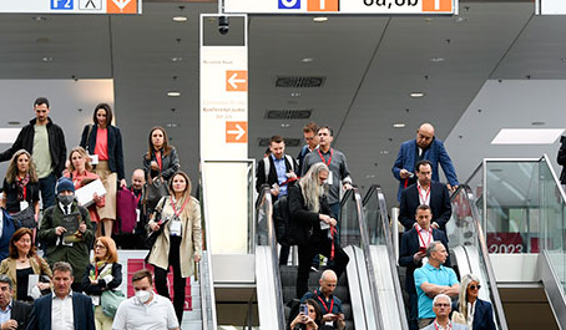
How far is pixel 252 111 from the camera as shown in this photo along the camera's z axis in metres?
33.0

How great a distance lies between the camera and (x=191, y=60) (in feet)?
94.7

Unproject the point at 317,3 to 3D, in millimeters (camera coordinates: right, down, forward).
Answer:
(434, -2053, 23220)

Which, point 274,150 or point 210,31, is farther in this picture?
point 210,31

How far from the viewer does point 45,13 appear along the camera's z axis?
2303cm

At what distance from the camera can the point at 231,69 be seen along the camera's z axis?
23.6 m

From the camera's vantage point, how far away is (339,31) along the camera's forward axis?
87.4 feet

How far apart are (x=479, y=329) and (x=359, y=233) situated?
3612mm

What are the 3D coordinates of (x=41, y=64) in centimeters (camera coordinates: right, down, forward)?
(-386, -162, 2943)

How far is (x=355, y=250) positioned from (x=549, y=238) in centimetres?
215

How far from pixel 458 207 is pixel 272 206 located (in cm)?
232

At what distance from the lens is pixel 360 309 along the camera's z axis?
732 inches

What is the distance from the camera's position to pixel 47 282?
15342 millimetres

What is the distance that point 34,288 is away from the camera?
631 inches

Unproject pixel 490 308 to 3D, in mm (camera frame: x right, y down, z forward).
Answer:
(1846, 1275, 16342)

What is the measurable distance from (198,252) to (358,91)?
46.0 ft

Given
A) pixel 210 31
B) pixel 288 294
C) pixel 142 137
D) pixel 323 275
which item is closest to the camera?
pixel 323 275

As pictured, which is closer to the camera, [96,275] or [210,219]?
[96,275]

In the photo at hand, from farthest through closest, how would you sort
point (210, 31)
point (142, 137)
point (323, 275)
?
point (142, 137), point (210, 31), point (323, 275)

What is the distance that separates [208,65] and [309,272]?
570 centimetres

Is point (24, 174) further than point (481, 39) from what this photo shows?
No

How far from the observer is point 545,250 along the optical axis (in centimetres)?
2034

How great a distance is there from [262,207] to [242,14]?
10.6 feet
